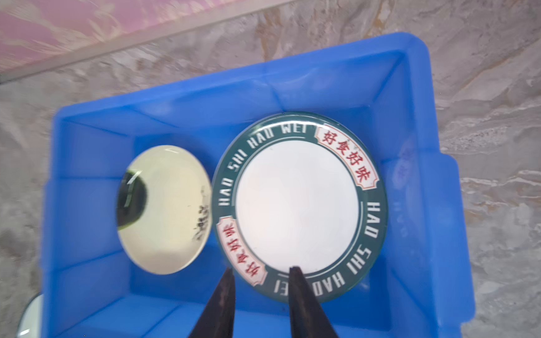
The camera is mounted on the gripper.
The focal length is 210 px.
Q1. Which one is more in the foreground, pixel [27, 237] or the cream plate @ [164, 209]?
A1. the cream plate @ [164, 209]

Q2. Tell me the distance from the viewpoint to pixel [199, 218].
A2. 26.4 cm

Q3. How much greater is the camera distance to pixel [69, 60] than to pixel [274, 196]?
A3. 13.1 cm

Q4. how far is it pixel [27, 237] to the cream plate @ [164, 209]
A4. 32.3 cm

